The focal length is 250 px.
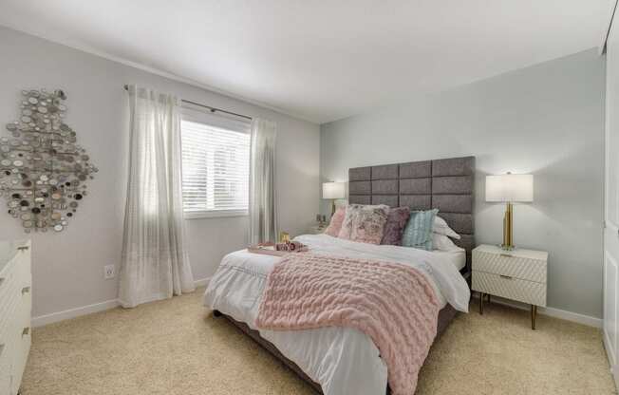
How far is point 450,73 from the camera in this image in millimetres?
2695

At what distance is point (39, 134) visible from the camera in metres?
2.15

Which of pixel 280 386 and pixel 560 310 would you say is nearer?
pixel 280 386

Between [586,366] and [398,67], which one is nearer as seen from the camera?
[586,366]

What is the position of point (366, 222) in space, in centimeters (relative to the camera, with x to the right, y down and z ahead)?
(63, 27, 277)

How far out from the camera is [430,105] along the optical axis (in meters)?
3.23

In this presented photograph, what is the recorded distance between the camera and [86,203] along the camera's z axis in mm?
2387

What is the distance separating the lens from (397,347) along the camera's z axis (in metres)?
1.31

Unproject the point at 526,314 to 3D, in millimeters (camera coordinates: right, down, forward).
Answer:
(2086, 1128, 2441)

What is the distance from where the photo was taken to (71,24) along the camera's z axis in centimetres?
201

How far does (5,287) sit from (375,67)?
3.04 m

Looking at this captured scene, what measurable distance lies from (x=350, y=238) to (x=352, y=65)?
1821 millimetres

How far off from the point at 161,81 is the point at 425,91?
10.2 ft

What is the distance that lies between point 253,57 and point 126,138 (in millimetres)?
1529

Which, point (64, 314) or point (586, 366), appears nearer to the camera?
point (586, 366)

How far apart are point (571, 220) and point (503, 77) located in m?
1.56

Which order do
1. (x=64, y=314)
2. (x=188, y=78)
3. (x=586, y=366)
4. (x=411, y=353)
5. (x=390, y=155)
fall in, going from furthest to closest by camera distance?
(x=390, y=155)
(x=188, y=78)
(x=64, y=314)
(x=586, y=366)
(x=411, y=353)

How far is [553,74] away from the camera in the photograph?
2.42 meters

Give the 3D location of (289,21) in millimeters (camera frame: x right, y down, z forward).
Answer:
(-156, -1343, 1936)

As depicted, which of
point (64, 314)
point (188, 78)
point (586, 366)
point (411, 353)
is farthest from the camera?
point (188, 78)

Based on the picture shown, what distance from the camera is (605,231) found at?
2.01 metres

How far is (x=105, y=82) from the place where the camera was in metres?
2.49

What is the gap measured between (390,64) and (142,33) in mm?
2238
